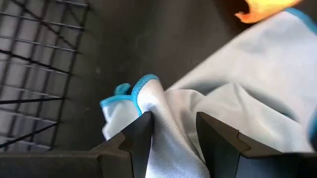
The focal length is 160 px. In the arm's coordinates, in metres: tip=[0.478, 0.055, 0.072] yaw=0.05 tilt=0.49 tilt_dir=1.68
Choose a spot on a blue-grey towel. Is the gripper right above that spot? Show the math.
Blue-grey towel: pixel (172, 129)
Where the gripper would land: (174, 118)
Error right in the picture ~ -0.001 m
Error up in the picture ~ -0.007 m
Picture right, in the arm's axes = (cos(yaw), sin(yaw)) = (cos(0.05), sin(0.05)) = (0.999, 0.050)
Picture up, in the arm's axes = (-sin(yaw), cos(yaw)) = (-0.050, 0.999)
Move = error right * picture right + error up * picture up = -0.001 * (0.999, 0.050) + (-0.007) * (-0.050, 0.999) = (-0.001, -0.007) m
New position = tip + move = (0.478, 0.055) + (-0.001, -0.007) = (0.477, 0.048) m
Distance to move = sqrt((-0.001)**2 + (-0.007)**2) = 0.007 m
Lined up (within 0.02 m)? 0.007 < 0.02, so yes
